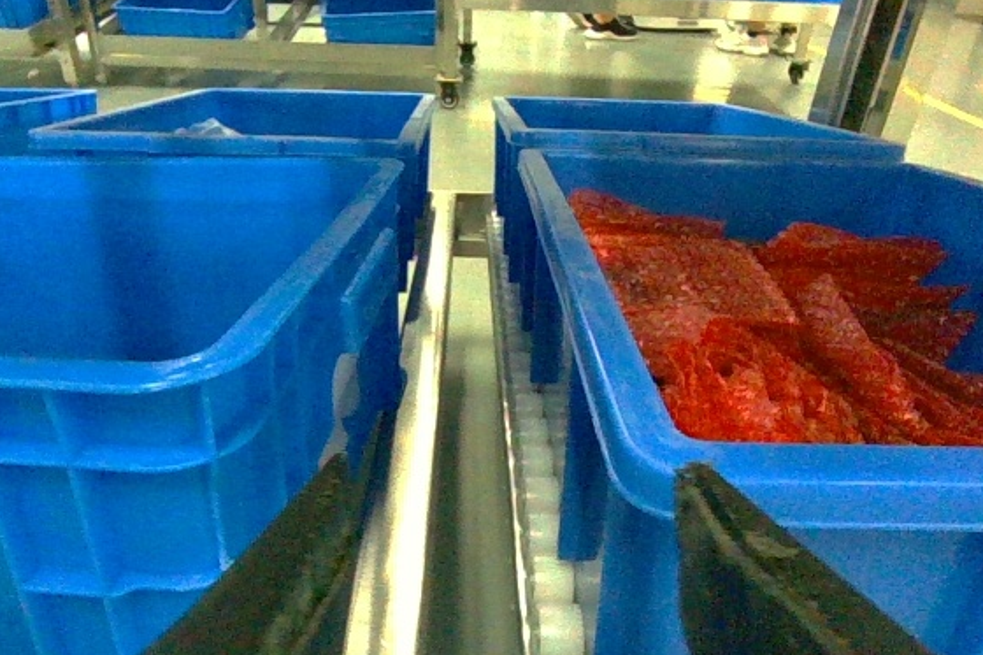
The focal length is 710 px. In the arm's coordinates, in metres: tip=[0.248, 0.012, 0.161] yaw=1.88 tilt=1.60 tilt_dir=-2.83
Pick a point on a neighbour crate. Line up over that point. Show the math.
Neighbour crate: at (871, 490)
Going straight down, the gripper lands: below the picture
Offset right in the picture ≈ 0.096 m
Offset up in the picture ≈ 0.054 m
Picture right, in the arm's axes = (cos(yaw), sin(yaw)) = (cos(1.88), sin(1.88)) = (-0.304, 0.953)
Picture up, in the arm's axes = (-sin(yaw), cos(yaw)) = (-0.953, -0.304)
Move = offset right × picture right + offset up × picture up = 0.096 × (-0.304, 0.953) + 0.054 × (-0.953, -0.304) = (-0.081, 0.075) m
Goal = tip + move = (0.248, 0.012) + (-0.081, 0.075) = (0.167, 0.087) m
Distance to move = √((-0.081)² + 0.075²) = 0.110 m
Lined up before the move (within 0.02 m)? 0.110 ≥ 0.02, so no
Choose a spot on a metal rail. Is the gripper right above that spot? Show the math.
Metal rail: at (416, 455)
Going straight down, the gripper lands: below the picture
Offset right in the picture ≈ -0.032 m
Offset up in the picture ≈ 0.300 m
Picture right, in the arm's axes = (cos(yaw), sin(yaw)) = (cos(1.88), sin(1.88)) = (-0.304, 0.953)
Picture up, in the arm's axes = (-sin(yaw), cos(yaw)) = (-0.953, -0.304)
Move = offset right × picture right + offset up × picture up = -0.032 × (-0.304, 0.953) + 0.300 × (-0.953, -0.304) = (-0.276, -0.122) m
Goal = tip + move = (0.248, 0.012) + (-0.276, -0.122) = (-0.028, -0.110) m
Distance to move = √((-0.276)² + (-0.122)²) = 0.302 m
Lined up (within 0.02 m)? 0.302 ≥ 0.02, so no
